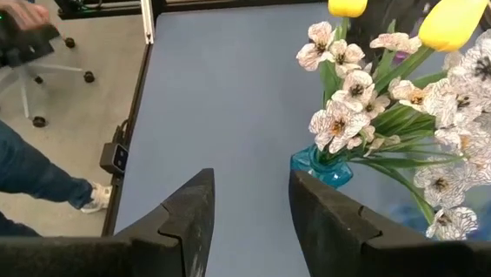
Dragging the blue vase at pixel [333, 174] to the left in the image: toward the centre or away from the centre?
toward the centre
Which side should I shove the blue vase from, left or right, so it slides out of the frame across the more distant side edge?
right
